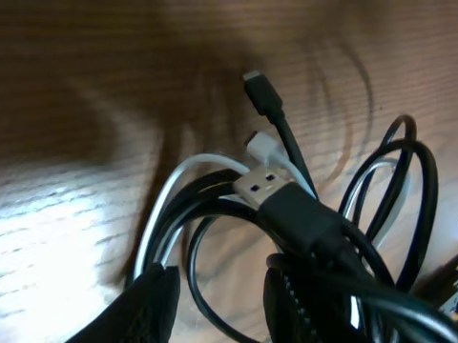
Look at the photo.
Q: Tell me how much farther the gripper must advance to line up with the USB plug at column 262, row 181. (Unit: inches)
A: ~0.6 inches.
Q: Where do I need to move, side to side and up and down, to be pointing at the USB plug at column 262, row 181 (inches)?
A: Right 0.5 inches, up 1.0 inches.
